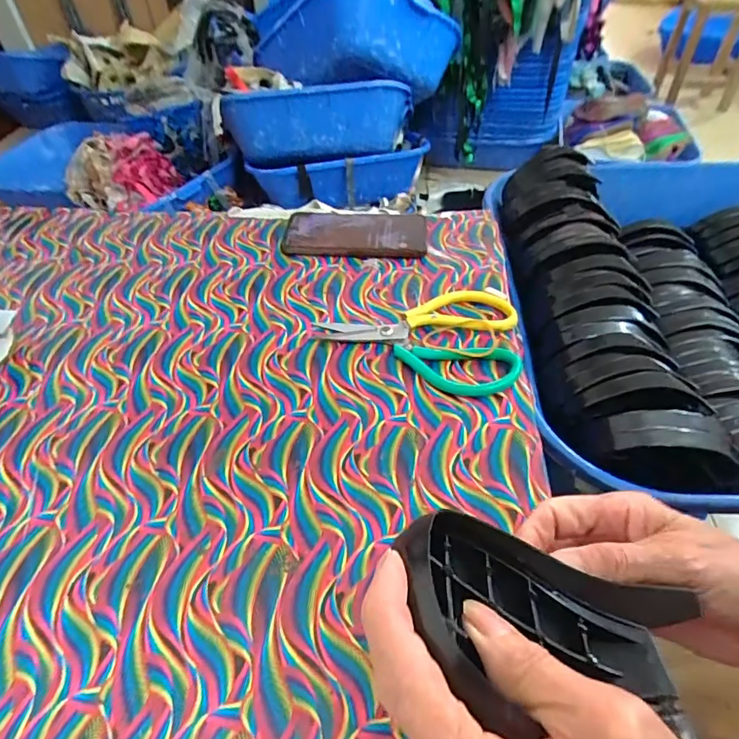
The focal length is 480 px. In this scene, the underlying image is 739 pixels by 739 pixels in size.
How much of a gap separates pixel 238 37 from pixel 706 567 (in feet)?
8.160

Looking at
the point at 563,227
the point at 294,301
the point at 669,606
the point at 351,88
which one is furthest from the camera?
the point at 351,88

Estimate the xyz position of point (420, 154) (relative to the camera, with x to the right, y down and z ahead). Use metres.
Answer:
(0.173, -0.723, 1.624)

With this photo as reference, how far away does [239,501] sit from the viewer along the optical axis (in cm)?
34.4

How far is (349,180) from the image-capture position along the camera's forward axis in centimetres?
154.2

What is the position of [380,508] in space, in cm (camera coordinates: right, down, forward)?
(0.7, 9.7, 33.7)

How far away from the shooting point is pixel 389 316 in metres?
0.468

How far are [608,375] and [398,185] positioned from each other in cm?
139.2

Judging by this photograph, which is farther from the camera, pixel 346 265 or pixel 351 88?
pixel 351 88

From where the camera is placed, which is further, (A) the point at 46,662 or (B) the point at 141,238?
(B) the point at 141,238

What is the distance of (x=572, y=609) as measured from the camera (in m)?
0.224

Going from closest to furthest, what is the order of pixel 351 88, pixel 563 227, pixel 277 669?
pixel 277 669 → pixel 563 227 → pixel 351 88

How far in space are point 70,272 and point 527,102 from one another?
2141 mm

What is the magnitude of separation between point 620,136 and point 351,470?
2.464m

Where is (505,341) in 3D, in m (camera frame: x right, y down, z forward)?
(0.124, -0.026, 0.441)

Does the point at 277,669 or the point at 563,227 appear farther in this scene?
the point at 563,227

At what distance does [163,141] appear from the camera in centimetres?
189.6

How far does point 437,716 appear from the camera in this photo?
136 millimetres

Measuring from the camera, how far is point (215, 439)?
38.2 centimetres

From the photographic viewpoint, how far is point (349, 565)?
31.1 cm

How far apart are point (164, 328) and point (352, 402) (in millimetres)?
211

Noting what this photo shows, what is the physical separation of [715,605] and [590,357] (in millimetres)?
293

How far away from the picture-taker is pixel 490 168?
2.232 metres
